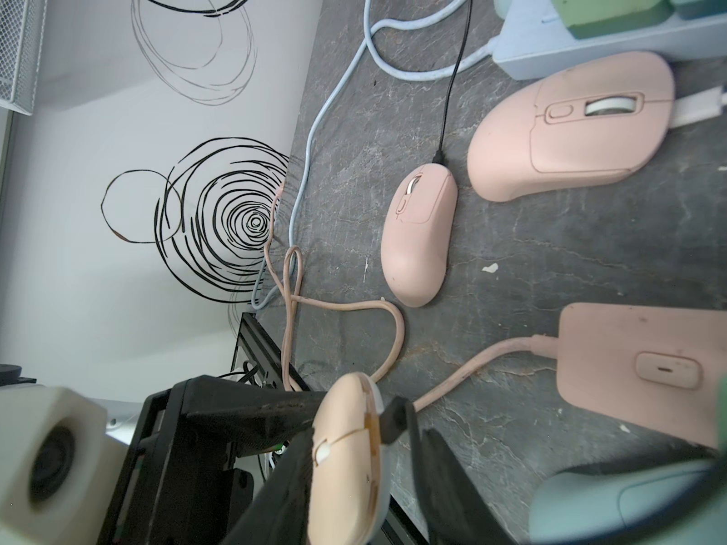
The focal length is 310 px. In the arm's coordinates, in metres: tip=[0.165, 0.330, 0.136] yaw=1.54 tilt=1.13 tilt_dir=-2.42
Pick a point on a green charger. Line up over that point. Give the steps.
Green charger: at (590, 17)
Spot straight below the gripper: (386, 441)
Error right in the picture ≈ 0.055 m
Error up in the picture ≈ 0.167 m
Picture right, in the arm's axes = (cos(yaw), sin(yaw)) = (cos(1.54), sin(1.54)) = (0.031, 1.000)
Picture up, in the arm's axes = (-sin(yaw), cos(yaw)) = (-1.000, 0.031)
Move = error right * picture right + error up * picture up = 0.055 * (0.031, 1.000) + 0.167 * (-1.000, 0.031) = (-0.165, 0.060) m
Target = tip + move = (0.165, 0.330) + (-0.165, 0.060) = (0.000, 0.390) m
Distance to move = sqrt((-0.165)^2 + 0.060^2) = 0.176 m
Already lined up (within 0.02 m)? 0.176 >= 0.02, so no
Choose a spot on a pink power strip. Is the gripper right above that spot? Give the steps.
Pink power strip: at (644, 360)
Spot straight below the gripper: (386, 441)
Error right in the picture ≈ 0.046 m
Error up in the picture ≈ 0.025 m
Picture right, in the arm's axes = (cos(yaw), sin(yaw)) = (cos(1.54), sin(1.54)) = (0.031, 1.000)
Picture up, in the arm's axes = (-sin(yaw), cos(yaw)) = (-1.000, 0.031)
Move = error right * picture right + error up * picture up = 0.046 * (0.031, 1.000) + 0.025 * (-1.000, 0.031) = (-0.024, 0.047) m
Target = tip + move = (0.165, 0.330) + (-0.024, 0.047) = (0.141, 0.377) m
Distance to move = sqrt((-0.024)^2 + 0.047^2) = 0.053 m
Lined up (within 0.02 m)? 0.053 >= 0.02, so no
